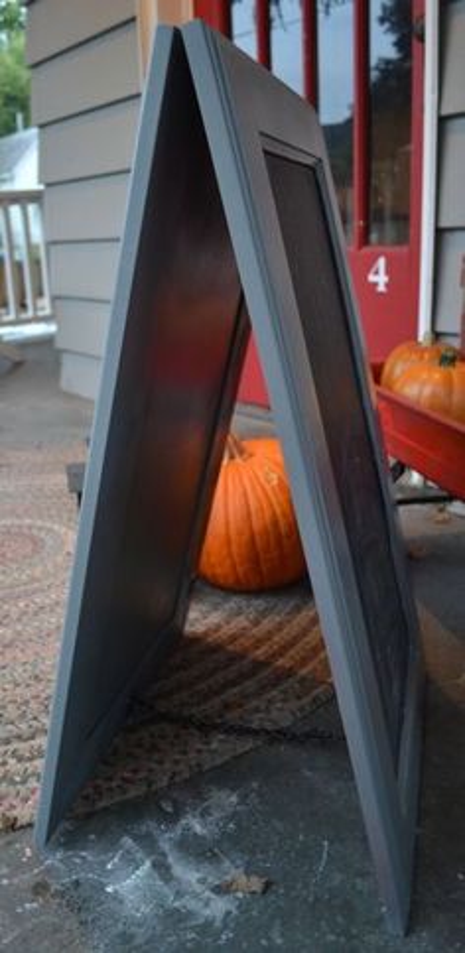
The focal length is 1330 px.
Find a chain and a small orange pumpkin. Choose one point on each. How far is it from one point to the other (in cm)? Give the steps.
Chain: at (231, 727), depth ≈ 208.7 cm
Small orange pumpkin: at (253, 520), depth ≈ 249.4 cm
Offset in the image plane ≈ 31.4 cm
Depth offset = 249.4 − 208.7 = 40.7 cm
Total distance = √(offset in the image plane² + depth offset²) = √(31.4² + 40.7²) = 51.4 cm
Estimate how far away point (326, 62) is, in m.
3.371
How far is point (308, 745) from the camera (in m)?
2.049
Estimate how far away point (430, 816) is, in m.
1.895
